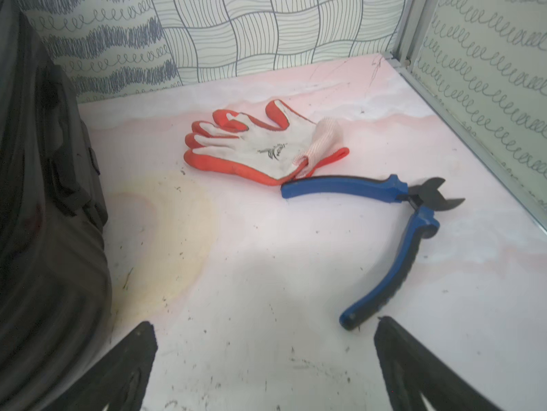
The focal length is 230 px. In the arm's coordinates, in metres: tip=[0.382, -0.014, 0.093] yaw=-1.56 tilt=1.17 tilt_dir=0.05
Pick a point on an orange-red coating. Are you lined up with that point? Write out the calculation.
Orange-red coating: at (230, 166)
Spot straight below the gripper: (272, 362)
Gap right in the picture ~ -0.041 m
Gap up in the picture ~ 0.160 m
Picture right, in the arm's axes = (cos(yaw), sin(yaw)) = (cos(-1.56), sin(-1.56)) = (0.011, -1.000)
Picture up, in the arm's axes = (-sin(yaw), cos(yaw)) = (1.000, 0.011)
Move = gap right * picture right + gap up * picture up = -0.041 * (0.011, -1.000) + 0.160 * (1.000, 0.011) = (0.160, 0.043) m
Target = tip + move = (0.382, -0.014) + (0.160, 0.043) = (0.542, 0.029) m
Length of the move = sqrt(0.160**2 + 0.043**2) = 0.166 m
Lined up (within 0.02 m)? 0.166 >= 0.02, so no
